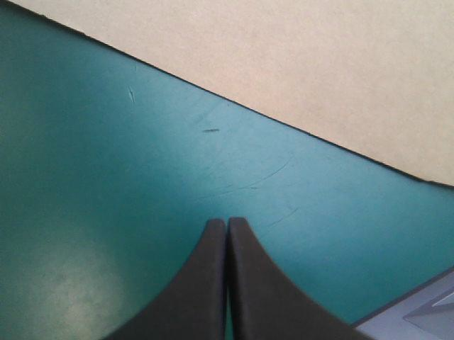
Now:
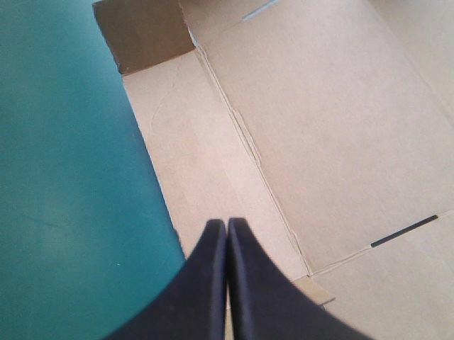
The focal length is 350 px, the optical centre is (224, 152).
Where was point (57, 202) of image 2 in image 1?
out of view
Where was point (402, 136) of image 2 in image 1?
out of view
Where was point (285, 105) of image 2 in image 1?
out of view
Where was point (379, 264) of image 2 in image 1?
[358, 92]
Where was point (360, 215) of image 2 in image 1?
[339, 22]
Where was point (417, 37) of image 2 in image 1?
out of view
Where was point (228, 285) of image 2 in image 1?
on the gripper
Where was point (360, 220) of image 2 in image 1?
[338, 29]
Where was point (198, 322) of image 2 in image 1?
on the gripper
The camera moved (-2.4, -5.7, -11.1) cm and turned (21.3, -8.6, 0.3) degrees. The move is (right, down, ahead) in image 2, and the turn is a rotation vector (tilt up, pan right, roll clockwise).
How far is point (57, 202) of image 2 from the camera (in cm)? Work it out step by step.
Match in image 1: out of view, so can't triangulate
Estimated depth ~ 36.3 cm
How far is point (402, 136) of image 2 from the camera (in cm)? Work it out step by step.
Match in image 1: out of view, so can't triangulate
Estimated depth ~ 36.0 cm
